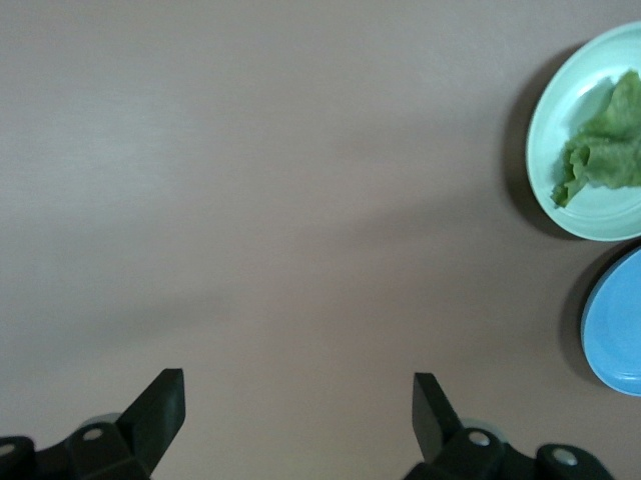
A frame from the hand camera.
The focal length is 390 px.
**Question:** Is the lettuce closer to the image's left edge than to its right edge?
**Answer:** no

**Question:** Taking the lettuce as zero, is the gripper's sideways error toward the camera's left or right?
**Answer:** left

